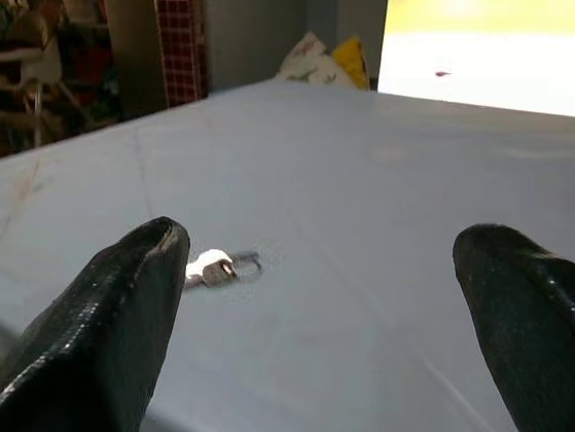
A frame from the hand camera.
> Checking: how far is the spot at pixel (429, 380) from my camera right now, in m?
Approx. 0.205 m.
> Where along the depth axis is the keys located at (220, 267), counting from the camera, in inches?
Approx. 11.5 in.
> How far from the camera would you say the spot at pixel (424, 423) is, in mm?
Approx. 184 mm.
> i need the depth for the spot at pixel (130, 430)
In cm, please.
Approx. 6.9 cm.
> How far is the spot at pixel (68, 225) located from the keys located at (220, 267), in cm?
Approx. 15.9 cm.
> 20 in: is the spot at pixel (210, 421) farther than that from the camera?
No.
